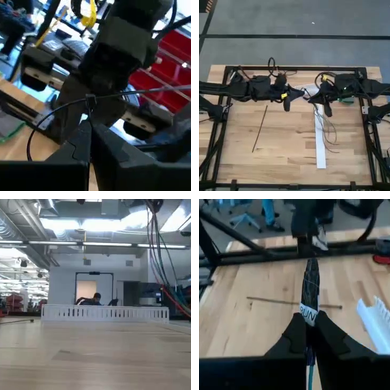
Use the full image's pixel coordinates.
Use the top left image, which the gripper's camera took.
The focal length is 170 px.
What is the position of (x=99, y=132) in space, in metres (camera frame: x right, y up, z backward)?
(0.002, -0.018, -0.085)

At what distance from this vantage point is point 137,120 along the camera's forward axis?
220mm

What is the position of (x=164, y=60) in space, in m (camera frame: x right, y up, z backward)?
(0.972, 0.500, -2.640)

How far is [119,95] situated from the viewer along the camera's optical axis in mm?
213

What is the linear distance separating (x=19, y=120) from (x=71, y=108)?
1.236 ft

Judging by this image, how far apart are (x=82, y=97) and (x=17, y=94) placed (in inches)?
21.58

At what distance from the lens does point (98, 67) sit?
0.681 ft

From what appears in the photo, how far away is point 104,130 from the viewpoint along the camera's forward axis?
0.088 m

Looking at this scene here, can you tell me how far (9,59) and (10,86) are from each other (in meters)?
2.134

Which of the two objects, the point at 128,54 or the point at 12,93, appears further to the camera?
the point at 12,93

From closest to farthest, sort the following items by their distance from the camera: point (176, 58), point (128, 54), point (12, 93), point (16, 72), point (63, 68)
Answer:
point (128, 54)
point (12, 93)
point (63, 68)
point (16, 72)
point (176, 58)

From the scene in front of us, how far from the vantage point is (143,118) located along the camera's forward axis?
0.218 m

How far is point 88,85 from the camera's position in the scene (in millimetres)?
217

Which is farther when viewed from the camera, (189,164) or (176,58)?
(176,58)

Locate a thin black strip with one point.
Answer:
(164, 89)

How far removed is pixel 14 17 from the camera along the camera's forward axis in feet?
5.701

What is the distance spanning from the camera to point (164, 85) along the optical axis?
2695mm

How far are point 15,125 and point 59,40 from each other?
0.706 metres
